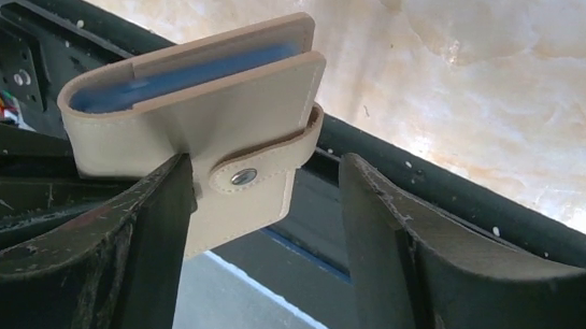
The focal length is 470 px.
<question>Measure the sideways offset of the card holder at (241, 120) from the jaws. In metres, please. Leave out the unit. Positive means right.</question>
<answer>-0.007</answer>
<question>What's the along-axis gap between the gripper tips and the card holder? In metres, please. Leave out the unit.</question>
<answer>0.007</answer>
